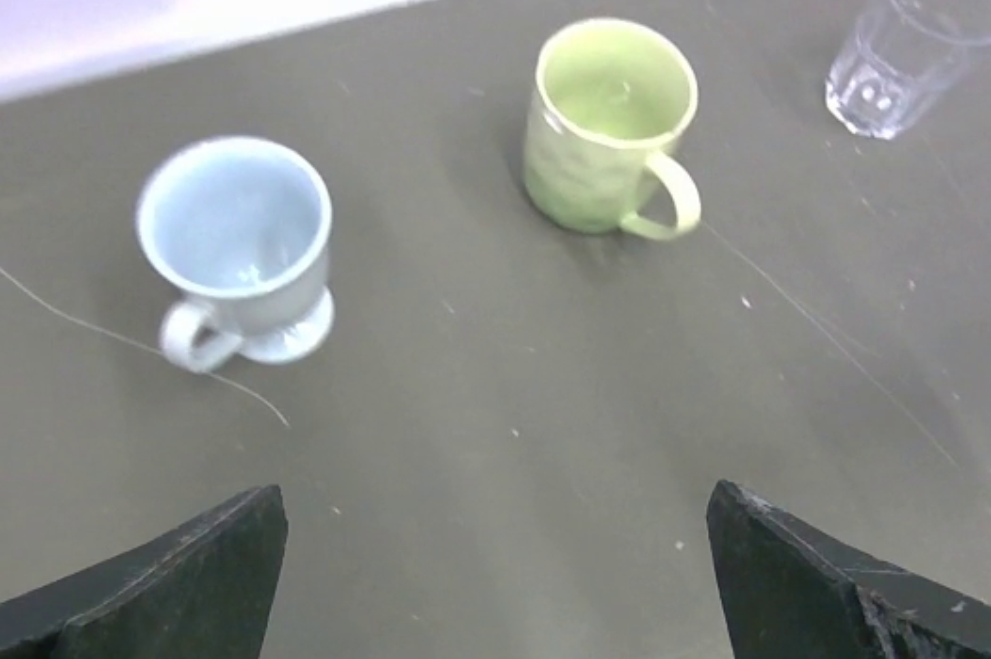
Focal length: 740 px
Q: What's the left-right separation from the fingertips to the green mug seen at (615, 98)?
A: Right by 2.8 in.
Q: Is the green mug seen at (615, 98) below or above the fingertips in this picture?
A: Above.
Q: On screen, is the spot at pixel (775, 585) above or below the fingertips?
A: Below.
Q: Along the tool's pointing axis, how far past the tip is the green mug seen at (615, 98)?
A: 13.5 in.
